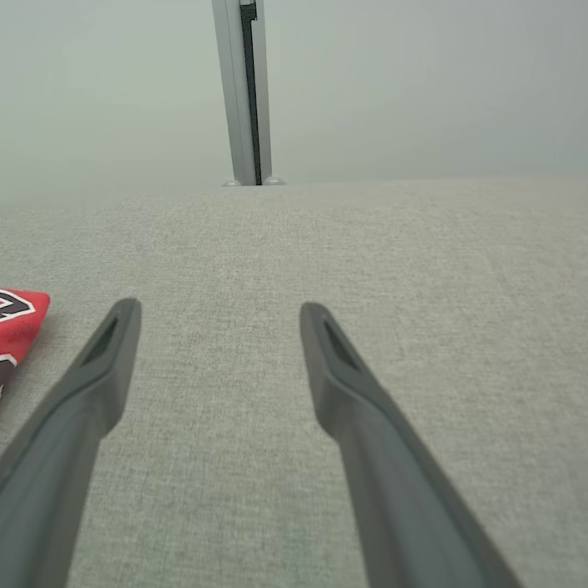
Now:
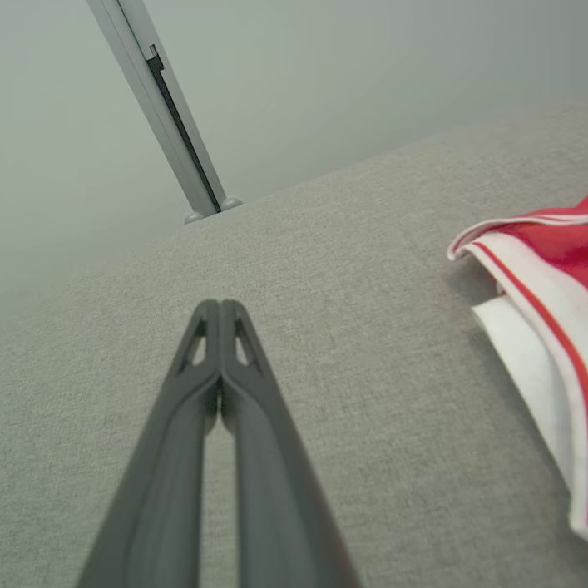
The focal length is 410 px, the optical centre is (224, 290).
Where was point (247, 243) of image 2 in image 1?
[311, 223]
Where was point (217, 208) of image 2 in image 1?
[258, 182]
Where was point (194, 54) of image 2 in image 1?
[292, 16]
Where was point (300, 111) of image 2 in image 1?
[378, 112]
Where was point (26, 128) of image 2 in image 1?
[93, 37]
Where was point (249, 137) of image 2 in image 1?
[318, 122]
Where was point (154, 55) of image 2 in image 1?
[251, 2]
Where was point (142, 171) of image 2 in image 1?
[197, 121]
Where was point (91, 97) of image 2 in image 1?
[172, 27]
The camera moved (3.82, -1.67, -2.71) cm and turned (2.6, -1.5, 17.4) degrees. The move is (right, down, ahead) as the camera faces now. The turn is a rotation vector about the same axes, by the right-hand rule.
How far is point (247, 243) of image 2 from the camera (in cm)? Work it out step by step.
Same point in image 1: (311, 223)
Lens distortion: small
Without the rotation = (311, 223) rotated by (-2.6, 1.5, -17.4) degrees = (300, 217)
Disparity in x = 300 - 247 = 53 px
Pixels from centre = 300 - 224 = 76 px
Depth = (focal length · move right - pixels from centre · move ahead) / disparity = (410 · 3.82 - 76 · (-2.71)) / 53 = (1566.2 - (-205.96)) / 53 = 1772.16 / 53 = 33.4 cm
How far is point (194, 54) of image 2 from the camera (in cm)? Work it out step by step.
Same point in image 1: (292, 16)
Lens distortion: small
Without the rotation = (292, 16) rotated by (-2.6, 1.5, -17.4) degrees = (221, 32)
Disparity in x = 221 - 194 = 27 px
Pixels from centre = 221 - 224 = -3 px
Depth = (focal length · move right - pixels from centre · move ahead) / disparity = (410 · 3.82 - (-3) · (-2.71)) / 27 = (1566.2 - 8.13) / 27 = 1558.07 / 27 = 57.7 cm
